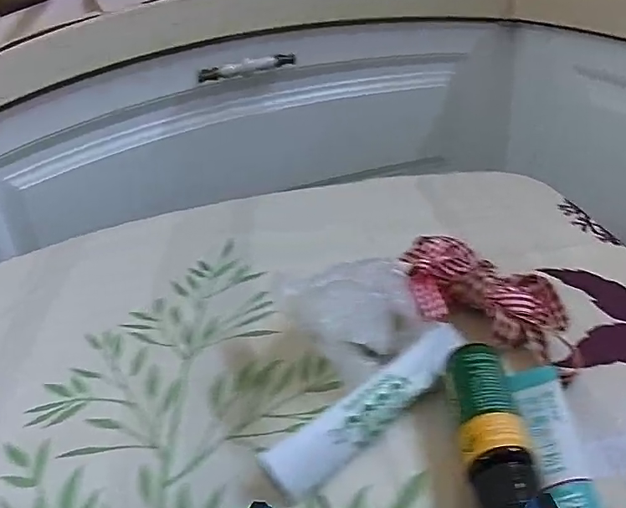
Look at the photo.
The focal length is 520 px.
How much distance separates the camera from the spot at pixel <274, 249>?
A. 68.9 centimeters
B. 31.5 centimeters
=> B. 31.5 centimeters
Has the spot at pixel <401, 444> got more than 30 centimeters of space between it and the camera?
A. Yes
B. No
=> B. No
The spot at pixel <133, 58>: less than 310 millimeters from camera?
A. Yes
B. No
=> B. No
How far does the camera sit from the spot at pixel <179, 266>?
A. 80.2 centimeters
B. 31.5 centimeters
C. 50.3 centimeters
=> B. 31.5 centimeters
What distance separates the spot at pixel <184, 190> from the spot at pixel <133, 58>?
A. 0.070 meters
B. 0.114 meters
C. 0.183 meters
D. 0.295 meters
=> C. 0.183 meters
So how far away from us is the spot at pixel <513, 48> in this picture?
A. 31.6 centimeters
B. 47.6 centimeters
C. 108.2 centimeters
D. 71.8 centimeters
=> D. 71.8 centimeters
